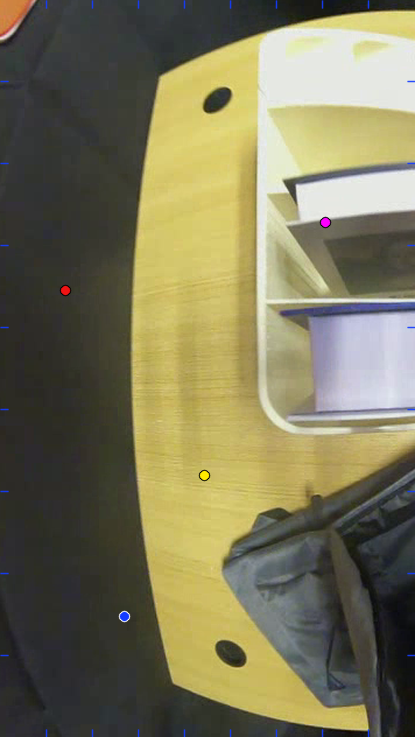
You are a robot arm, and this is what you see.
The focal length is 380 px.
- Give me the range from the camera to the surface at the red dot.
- 378 millimeters
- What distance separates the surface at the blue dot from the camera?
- 430 millimeters
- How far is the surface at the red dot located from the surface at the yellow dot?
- 296 millimeters
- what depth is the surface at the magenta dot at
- 173 millimeters
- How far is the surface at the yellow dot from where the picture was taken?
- 473 millimeters
